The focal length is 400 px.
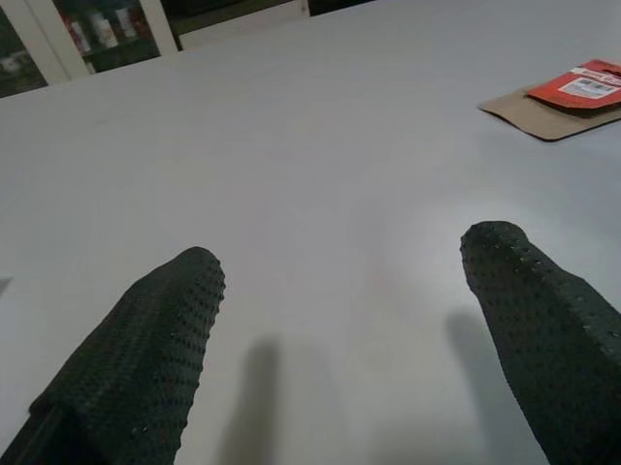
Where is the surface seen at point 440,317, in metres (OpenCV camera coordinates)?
(0.046, 0.031, 0.145)

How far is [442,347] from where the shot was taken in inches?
5.34

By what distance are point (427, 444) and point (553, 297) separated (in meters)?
0.067

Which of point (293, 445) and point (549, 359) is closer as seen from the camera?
point (549, 359)

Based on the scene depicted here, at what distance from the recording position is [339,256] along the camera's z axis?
0.180 m

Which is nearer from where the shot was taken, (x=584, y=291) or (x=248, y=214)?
(x=584, y=291)

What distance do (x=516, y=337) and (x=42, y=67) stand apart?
1299 millimetres

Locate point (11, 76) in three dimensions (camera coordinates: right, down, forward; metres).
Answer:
(-0.796, -0.413, 1.024)

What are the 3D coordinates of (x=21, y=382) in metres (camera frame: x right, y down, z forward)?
(-0.116, 0.059, 0.155)

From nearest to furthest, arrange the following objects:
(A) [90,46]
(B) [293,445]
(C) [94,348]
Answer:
(C) [94,348], (B) [293,445], (A) [90,46]

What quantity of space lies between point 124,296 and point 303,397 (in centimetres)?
7.8

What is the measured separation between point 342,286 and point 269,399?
2.12 inches

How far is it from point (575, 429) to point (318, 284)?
0.111m

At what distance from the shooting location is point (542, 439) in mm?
74

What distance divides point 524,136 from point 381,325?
0.164 m

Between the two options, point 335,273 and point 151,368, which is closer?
point 151,368

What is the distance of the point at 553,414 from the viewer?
0.228 ft

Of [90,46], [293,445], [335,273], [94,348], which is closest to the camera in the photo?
[94,348]

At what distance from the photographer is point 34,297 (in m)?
0.201

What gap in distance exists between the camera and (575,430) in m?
0.068

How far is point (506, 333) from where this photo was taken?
0.079 metres

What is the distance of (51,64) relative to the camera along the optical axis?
40.71 inches

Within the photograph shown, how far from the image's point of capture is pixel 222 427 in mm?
129
